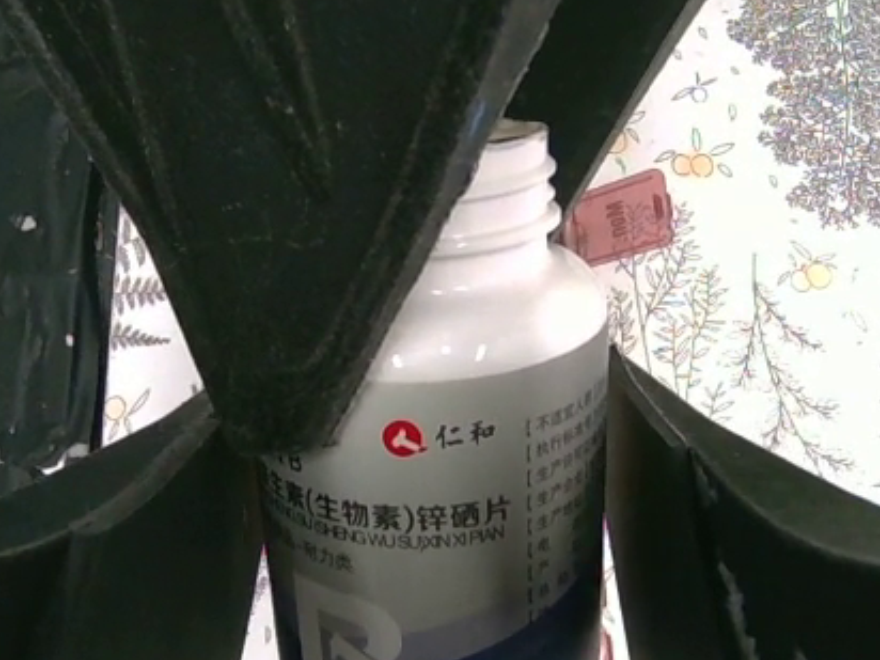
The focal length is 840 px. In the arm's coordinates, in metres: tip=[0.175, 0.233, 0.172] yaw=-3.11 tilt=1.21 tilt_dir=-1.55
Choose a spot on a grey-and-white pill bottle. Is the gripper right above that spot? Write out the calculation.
Grey-and-white pill bottle: at (436, 539)
Going straight down, the gripper lands at: (437, 373)
Error right in the picture ≈ 0.000 m
Error up in the picture ≈ -0.029 m
Picture right, in the arm's axes = (cos(yaw), sin(yaw)) = (cos(-3.11), sin(-3.11)) = (-1.000, -0.032)
Picture up, in the arm's axes = (-sin(yaw), cos(yaw)) = (0.032, -1.000)
Move = error right × picture right + error up × picture up = 0.000 × (-1.000, -0.032) + (-0.029) × (0.032, -1.000) = (-0.001, 0.029) m
New position = tip + move = (0.175, 0.233) + (-0.001, 0.029) = (0.174, 0.262) m
Length of the move = √((-0.001)² + 0.029²) = 0.029 m
Lined up (within 0.02 m)? 0.029 ≥ 0.02, so no
